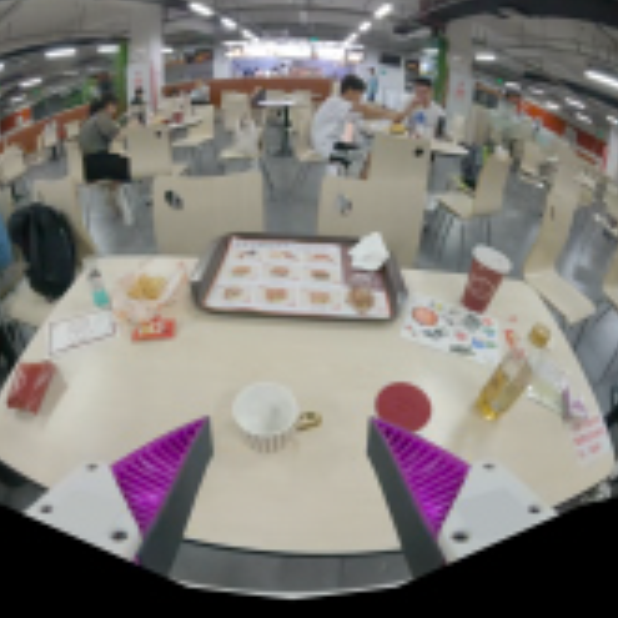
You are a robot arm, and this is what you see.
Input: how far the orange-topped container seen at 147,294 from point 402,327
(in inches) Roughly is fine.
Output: 20
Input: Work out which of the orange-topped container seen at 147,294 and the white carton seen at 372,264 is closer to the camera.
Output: orange-topped container
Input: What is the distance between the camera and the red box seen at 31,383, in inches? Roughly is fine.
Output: 16
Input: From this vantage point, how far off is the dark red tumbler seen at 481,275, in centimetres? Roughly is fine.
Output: 60
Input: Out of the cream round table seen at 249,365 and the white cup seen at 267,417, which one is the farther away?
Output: cream round table
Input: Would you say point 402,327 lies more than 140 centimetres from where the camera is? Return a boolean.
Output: false
